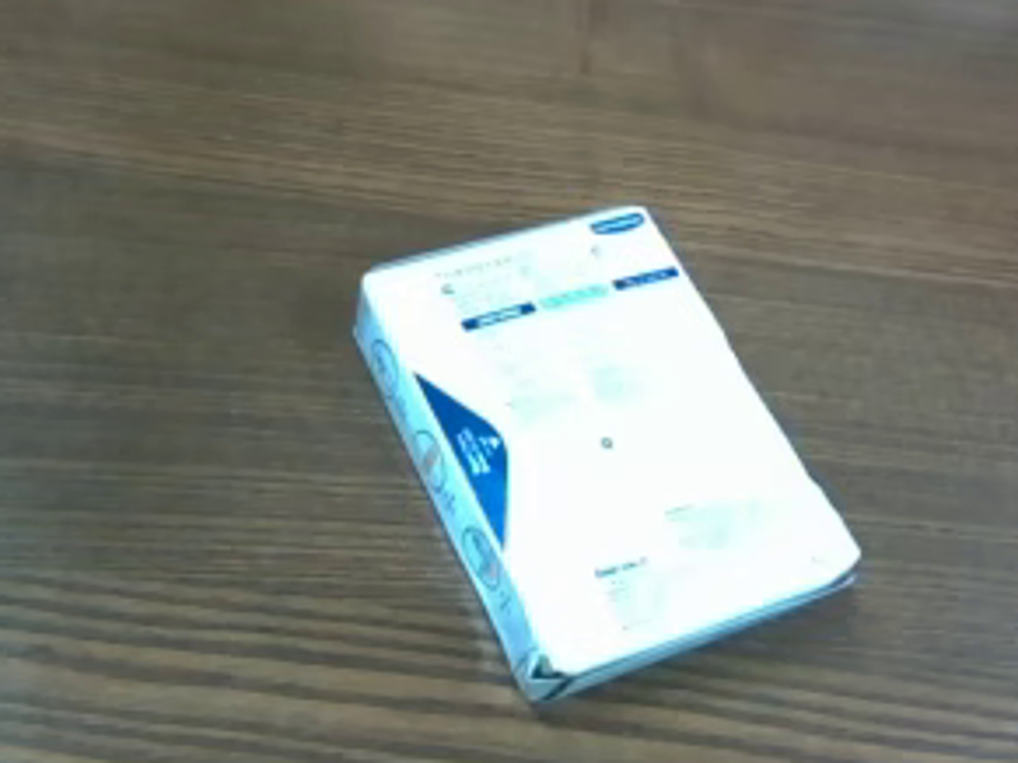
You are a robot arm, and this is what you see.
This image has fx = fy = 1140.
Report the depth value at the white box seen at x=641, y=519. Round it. roughly 25 cm
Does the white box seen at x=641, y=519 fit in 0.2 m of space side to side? yes
